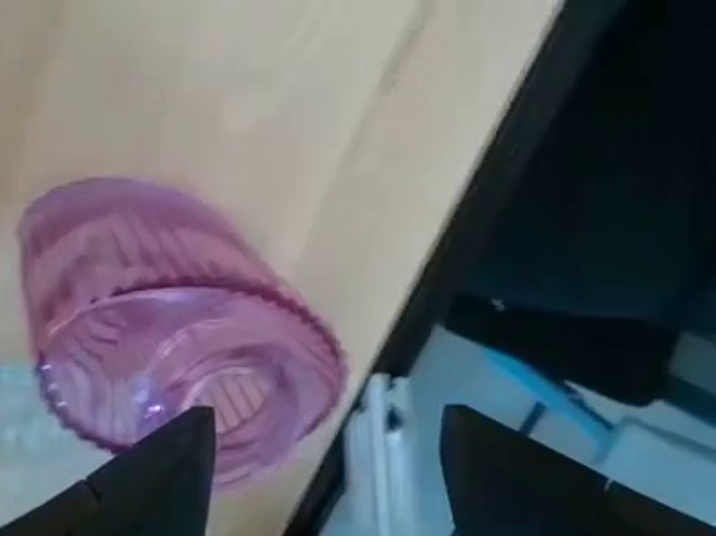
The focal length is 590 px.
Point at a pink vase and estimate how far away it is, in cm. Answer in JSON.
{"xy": [180, 337], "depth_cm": 11.6}
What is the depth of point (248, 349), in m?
0.12
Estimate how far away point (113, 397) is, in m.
0.12
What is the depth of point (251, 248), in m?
0.18
